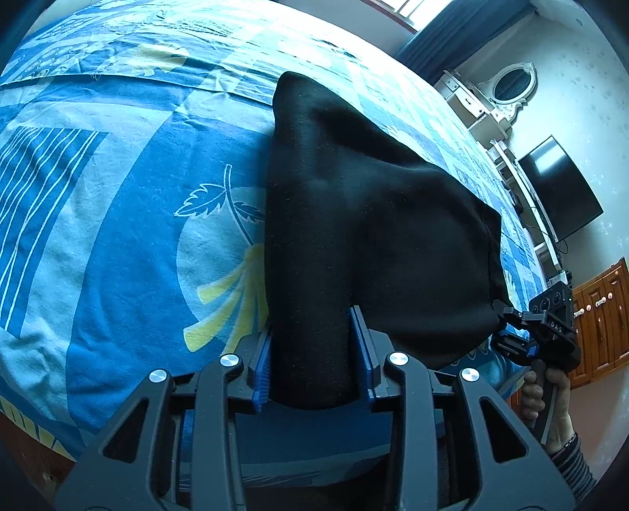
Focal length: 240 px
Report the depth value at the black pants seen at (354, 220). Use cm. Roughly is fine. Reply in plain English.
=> From the viewpoint of this photo, the black pants seen at (354, 220) is 13 cm away.
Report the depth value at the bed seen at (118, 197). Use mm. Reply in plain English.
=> The depth of the bed seen at (118, 197) is 110 mm.
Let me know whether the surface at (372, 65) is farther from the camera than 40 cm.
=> yes
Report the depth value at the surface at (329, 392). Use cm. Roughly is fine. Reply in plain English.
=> The camera sees the surface at (329, 392) at a depth of 8 cm.
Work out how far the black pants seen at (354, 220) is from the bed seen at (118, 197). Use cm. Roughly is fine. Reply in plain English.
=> The black pants seen at (354, 220) and the bed seen at (118, 197) sit about 14 cm from each other.
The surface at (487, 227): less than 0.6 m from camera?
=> yes
